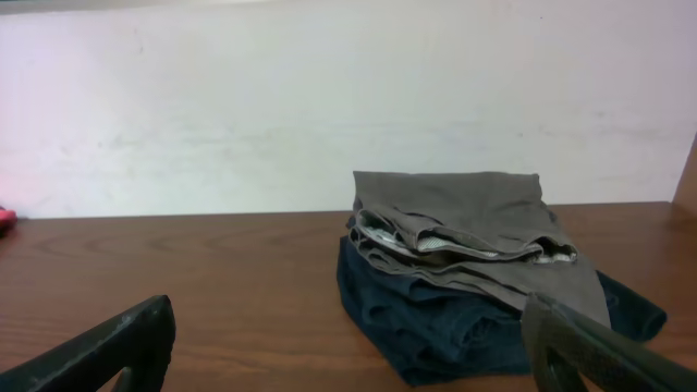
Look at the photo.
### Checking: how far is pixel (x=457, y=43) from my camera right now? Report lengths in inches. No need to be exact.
21 in, roughly.

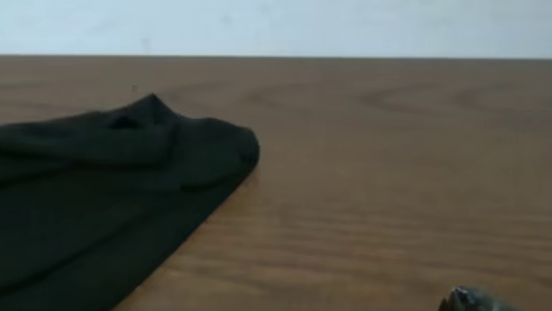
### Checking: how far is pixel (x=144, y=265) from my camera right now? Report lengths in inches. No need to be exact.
13 in, roughly.

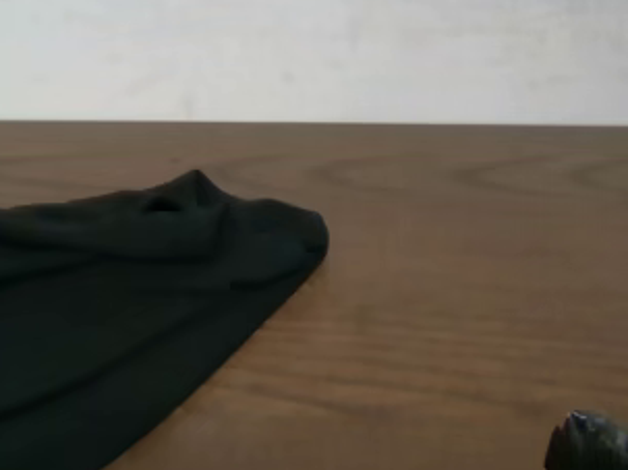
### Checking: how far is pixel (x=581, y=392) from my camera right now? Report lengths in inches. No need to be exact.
14 in, roughly.

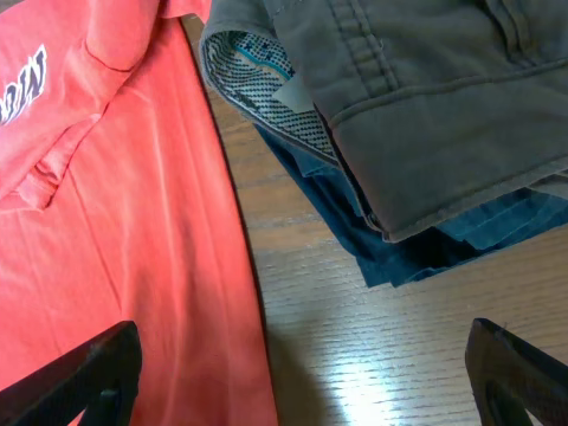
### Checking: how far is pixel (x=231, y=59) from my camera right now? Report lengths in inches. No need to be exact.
5 in, roughly.

